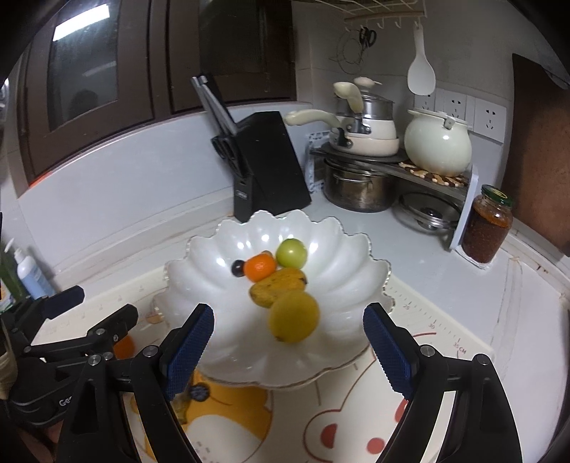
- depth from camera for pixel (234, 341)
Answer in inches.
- Approx. 10 inches
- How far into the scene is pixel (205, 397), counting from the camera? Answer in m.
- Approx. 0.18 metres
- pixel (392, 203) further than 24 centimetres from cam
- Yes
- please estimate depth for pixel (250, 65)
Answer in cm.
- Approx. 43 centimetres
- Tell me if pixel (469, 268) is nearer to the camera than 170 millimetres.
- No
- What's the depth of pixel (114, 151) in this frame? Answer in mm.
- Approx. 298 millimetres
